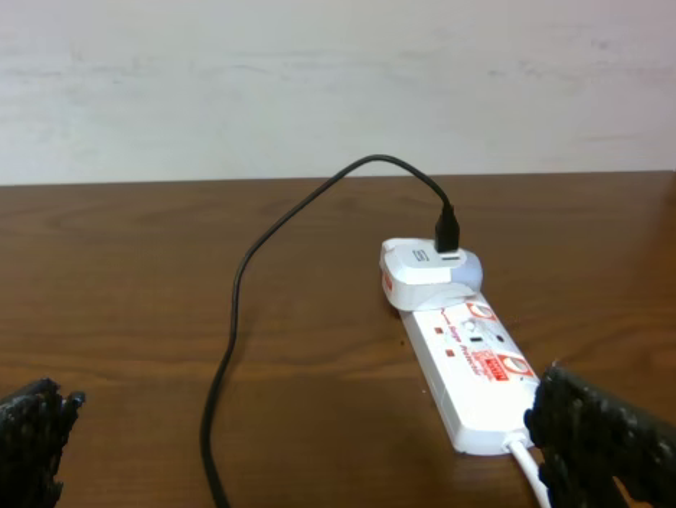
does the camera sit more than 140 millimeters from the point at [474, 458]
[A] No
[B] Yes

[B]

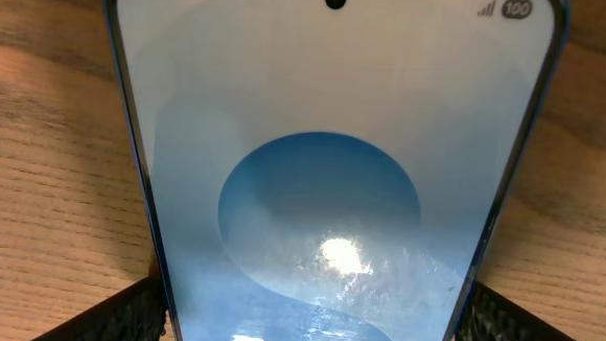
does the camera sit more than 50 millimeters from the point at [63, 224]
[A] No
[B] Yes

[B]

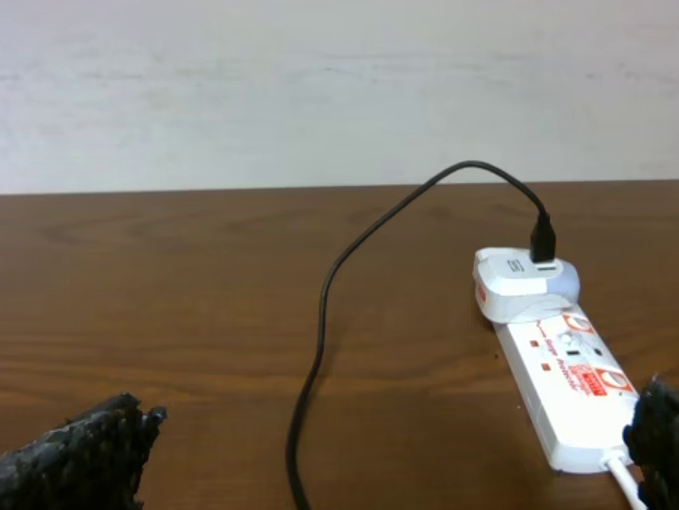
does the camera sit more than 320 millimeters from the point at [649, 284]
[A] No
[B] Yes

[B]

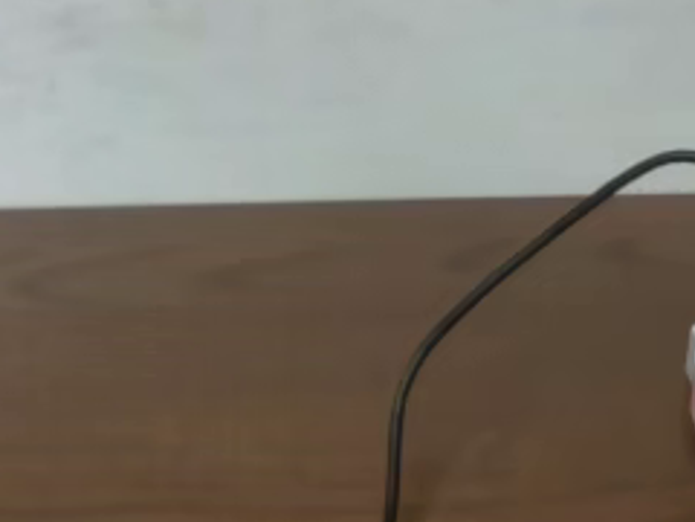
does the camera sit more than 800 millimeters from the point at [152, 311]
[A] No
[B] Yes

[A]

